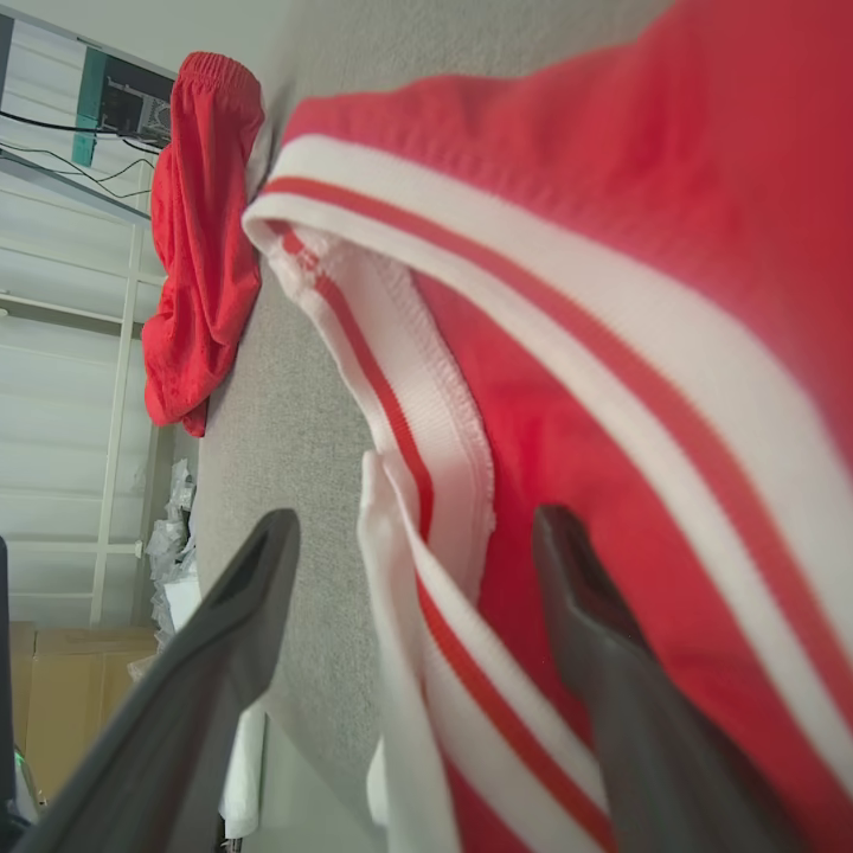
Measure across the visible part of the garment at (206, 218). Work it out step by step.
Physical span ≈ 23.9 cm
Edge pixels: (193, 434), (216, 54)
Apparent span = √((216 − 193)² + (434 − 54)²) = 381 px
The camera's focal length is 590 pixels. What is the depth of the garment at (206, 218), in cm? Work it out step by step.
Depth = focal length × physical span / apparent span = 590 × 23.9 / 381 = 37.0 cm
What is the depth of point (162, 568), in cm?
189.6
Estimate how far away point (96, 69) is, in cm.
130.7
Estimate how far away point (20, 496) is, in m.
2.25
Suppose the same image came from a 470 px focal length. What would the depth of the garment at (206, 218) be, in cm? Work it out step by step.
Depth = focal length × physical span / apparent span = 470 × 23.9 / 381 = 29.5 cm
